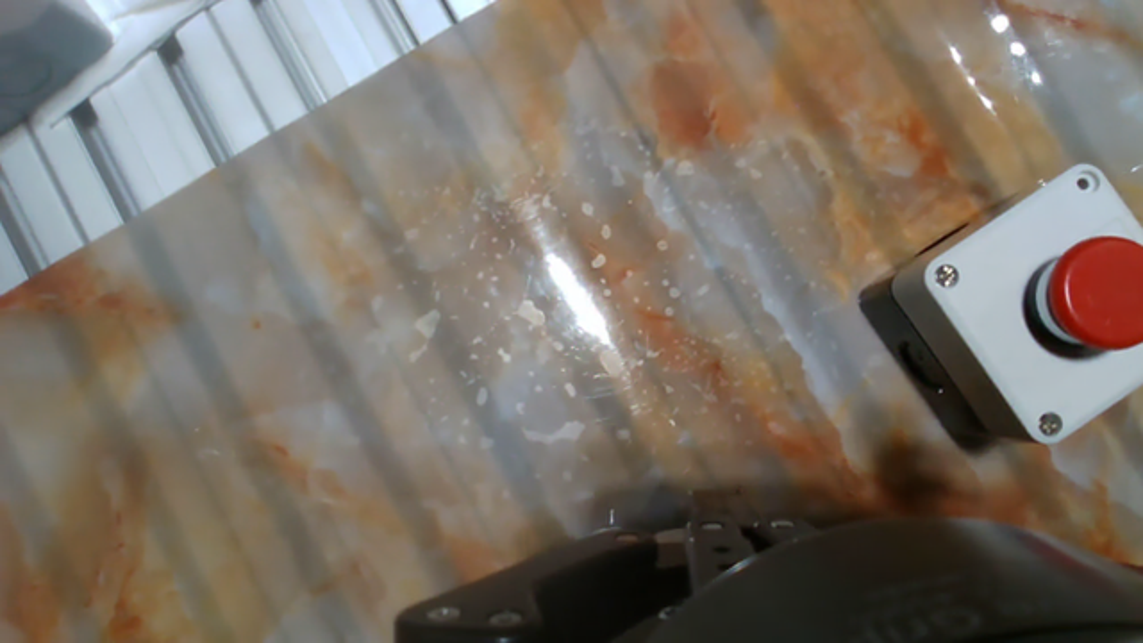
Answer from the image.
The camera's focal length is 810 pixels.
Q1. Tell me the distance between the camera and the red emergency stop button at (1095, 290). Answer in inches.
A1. 9.5

